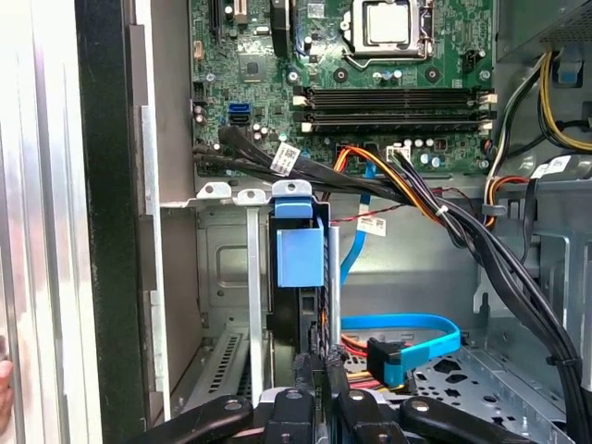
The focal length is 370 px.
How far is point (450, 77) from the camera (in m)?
0.296
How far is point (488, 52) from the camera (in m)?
0.296
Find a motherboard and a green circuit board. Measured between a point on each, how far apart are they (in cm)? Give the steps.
Motherboard: at (321, 76), depth ≈ 29.3 cm
Green circuit board: at (225, 78), depth ≈ 29.2 cm
Difference across the image ≈ 7.7 cm
Depth difference = 29.3 − 29.2 = 0.1 cm
Distance = √(difference across the image² + depth difference²) = √(7.7² + 0.1²) = 7.7 cm
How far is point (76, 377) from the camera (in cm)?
32.9
